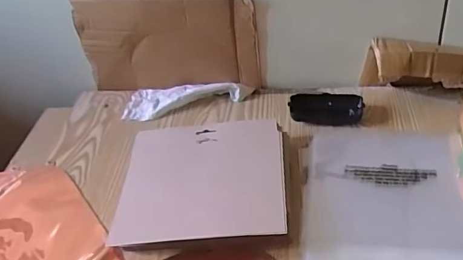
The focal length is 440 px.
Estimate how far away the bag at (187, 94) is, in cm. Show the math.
Endpoints: (125, 107), (251, 94)
Real span ≈ 20.8 cm
Span in pixels = √((251 − 125)² + (107 − 94)²) = 127 px
Depth = focal length × real span / span in pixels = 440 × 20.8 / 127 = 72.1 cm
